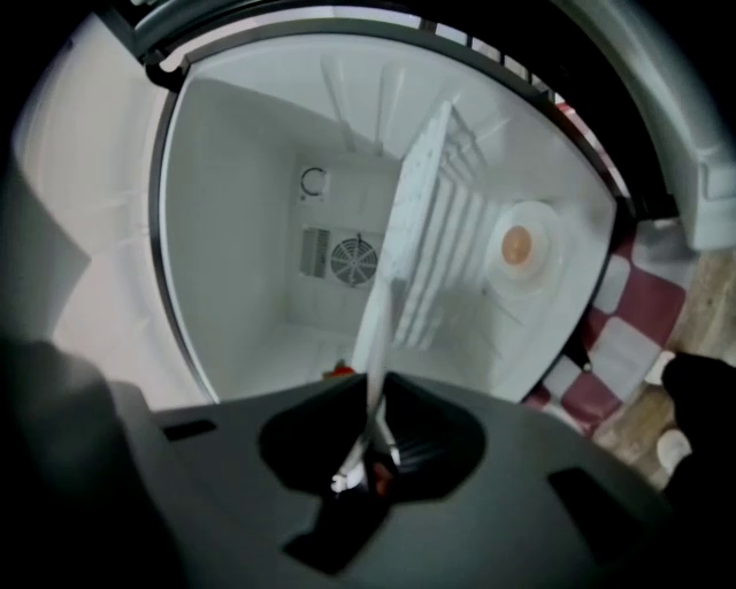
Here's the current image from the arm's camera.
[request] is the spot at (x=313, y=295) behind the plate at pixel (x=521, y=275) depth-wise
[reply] Yes.
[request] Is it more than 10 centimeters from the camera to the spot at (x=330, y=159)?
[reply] Yes.
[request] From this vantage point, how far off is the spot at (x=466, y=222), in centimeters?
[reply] Approximately 27.7 centimeters.
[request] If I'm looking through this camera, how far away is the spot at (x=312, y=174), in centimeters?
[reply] I'd say 24.5 centimeters.
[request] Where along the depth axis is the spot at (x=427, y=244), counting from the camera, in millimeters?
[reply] 296 millimeters.
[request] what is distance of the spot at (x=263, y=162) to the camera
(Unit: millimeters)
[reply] Its depth is about 168 millimeters.
